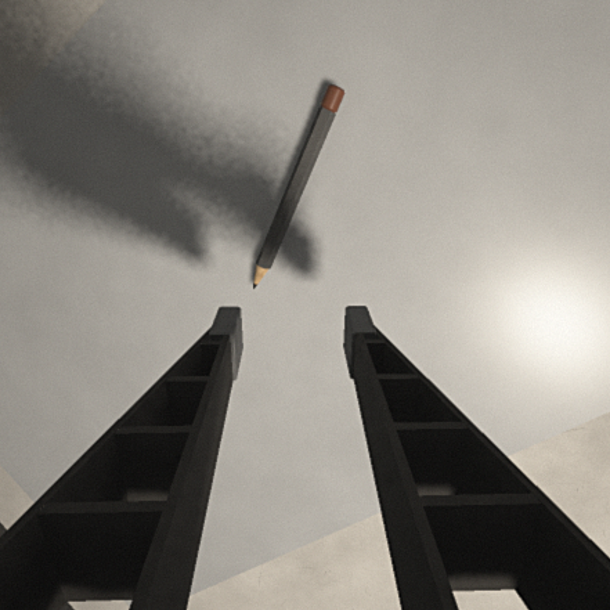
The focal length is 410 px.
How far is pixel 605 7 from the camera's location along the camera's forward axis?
160mm

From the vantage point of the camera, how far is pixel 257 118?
196 mm

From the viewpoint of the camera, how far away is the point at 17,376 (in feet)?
0.901

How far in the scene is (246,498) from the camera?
276mm

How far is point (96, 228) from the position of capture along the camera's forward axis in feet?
0.754

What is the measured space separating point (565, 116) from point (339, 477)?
8.88 inches

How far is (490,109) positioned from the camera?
0.586 feet

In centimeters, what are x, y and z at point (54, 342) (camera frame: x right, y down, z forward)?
(-15.7, 2.3, 26.0)

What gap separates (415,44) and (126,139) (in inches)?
5.90

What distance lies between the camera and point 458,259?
0.203 metres

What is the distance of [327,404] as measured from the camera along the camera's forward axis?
0.243 meters

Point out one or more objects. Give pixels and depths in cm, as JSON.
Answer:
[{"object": "pencil", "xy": [299, 179], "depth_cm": 19.5}]

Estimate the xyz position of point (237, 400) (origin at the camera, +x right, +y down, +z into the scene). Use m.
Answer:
(-0.041, 0.057, 0.252)
